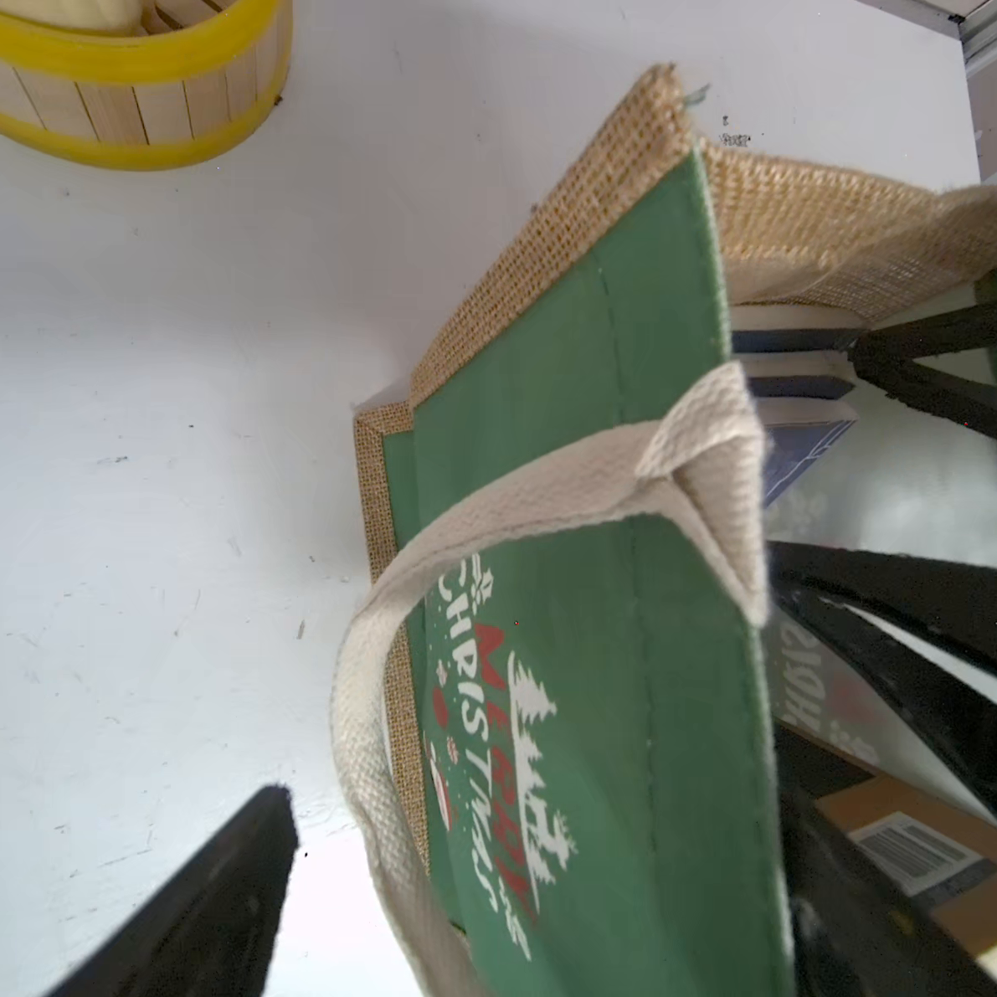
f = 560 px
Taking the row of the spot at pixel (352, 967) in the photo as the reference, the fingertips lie above it.
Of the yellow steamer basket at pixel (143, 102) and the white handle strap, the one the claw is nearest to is the white handle strap.
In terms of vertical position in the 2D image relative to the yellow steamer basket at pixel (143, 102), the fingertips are further down.
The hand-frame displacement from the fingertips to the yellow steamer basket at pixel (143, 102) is 15.0 cm left, 11.6 cm up and 20.2 cm forward.
